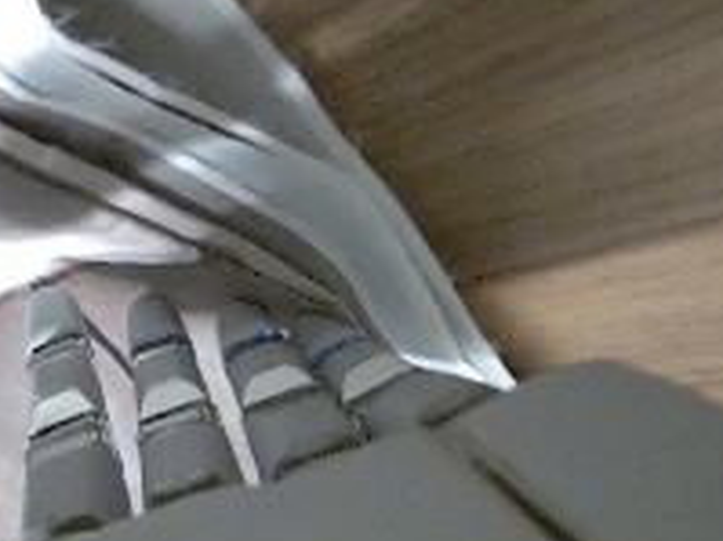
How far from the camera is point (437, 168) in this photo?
6.60 inches

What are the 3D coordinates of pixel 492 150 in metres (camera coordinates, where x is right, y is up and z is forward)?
(0.021, 0.020, 0.163)

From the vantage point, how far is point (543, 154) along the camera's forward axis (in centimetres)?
16.2

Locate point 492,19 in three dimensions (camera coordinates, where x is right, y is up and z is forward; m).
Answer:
(0.018, 0.037, 0.146)

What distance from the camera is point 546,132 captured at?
0.16m

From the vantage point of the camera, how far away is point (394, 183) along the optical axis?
0.17 metres

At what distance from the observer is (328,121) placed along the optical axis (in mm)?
152

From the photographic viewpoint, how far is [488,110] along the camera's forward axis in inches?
6.21

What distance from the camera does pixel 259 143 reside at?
0.475ft

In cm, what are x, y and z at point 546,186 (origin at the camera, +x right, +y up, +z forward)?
(3.0, 1.4, 16.7)

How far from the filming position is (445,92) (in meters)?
0.16

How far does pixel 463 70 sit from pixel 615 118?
2.4cm

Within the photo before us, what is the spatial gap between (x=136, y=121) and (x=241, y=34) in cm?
2.3

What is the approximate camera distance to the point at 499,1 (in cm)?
14.3

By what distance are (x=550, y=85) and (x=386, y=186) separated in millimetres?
34
